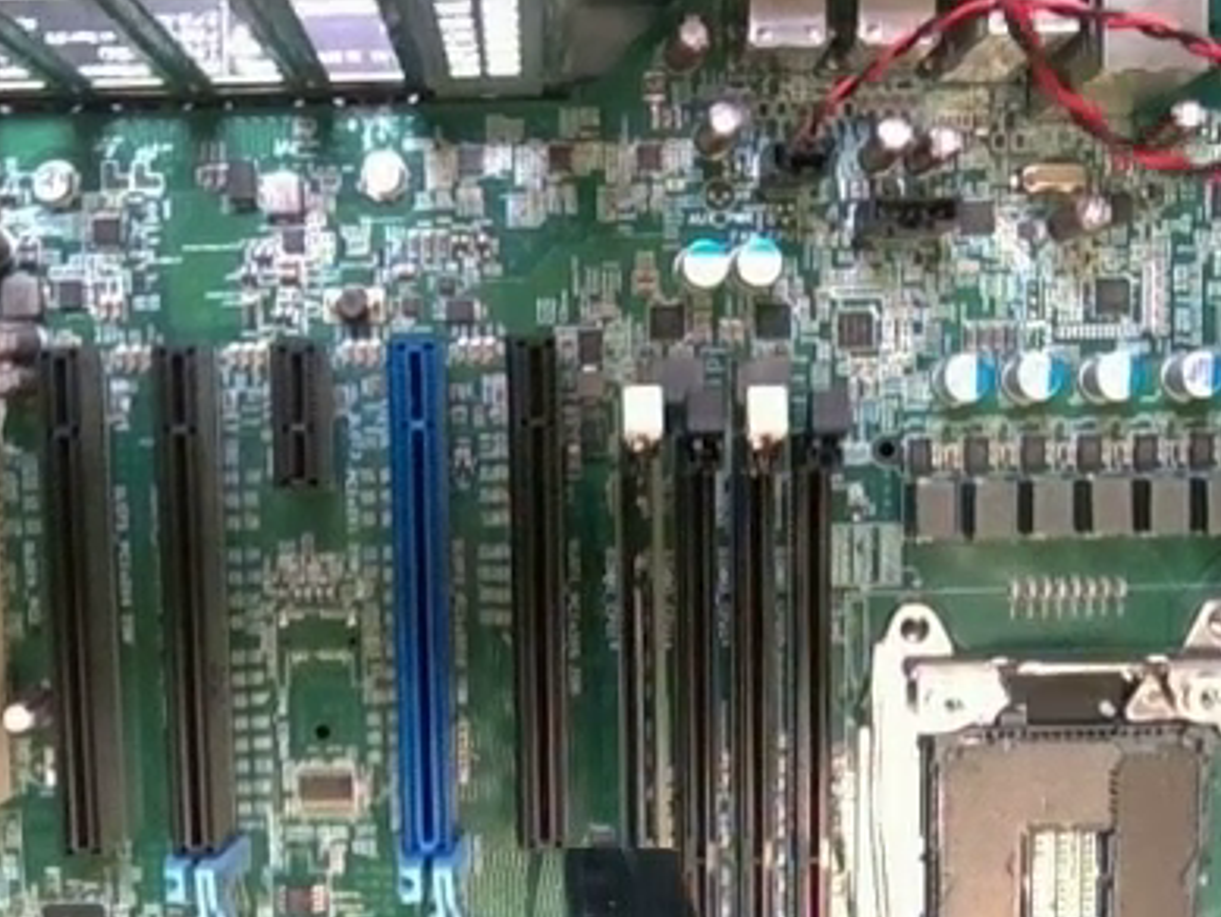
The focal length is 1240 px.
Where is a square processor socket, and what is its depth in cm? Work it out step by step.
Location: (1065, 843)
Edge pixels: (937, 875), (1194, 880)
Apparent span = sqrt((1194 - 937)^2 + (880 - 875)^2) = 257 px
Real span: about 4.7 cm
Distance = focal length * real span / apparent span = 1240 * 4.7 / 257 = 22.7 cm
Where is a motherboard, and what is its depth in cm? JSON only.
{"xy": [337, 513], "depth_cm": 22.3}
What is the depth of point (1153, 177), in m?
0.218
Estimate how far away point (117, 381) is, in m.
0.221
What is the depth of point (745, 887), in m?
0.224
